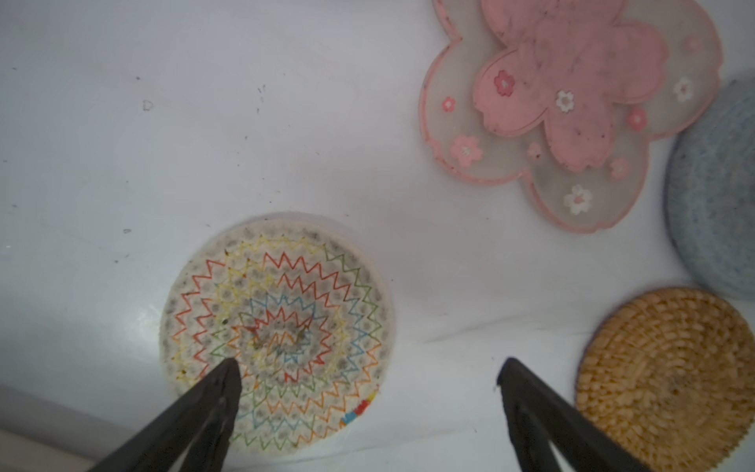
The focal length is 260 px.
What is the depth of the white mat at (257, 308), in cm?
12.1
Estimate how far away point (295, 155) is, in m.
0.121
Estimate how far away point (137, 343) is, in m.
0.122
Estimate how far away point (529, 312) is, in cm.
13.1
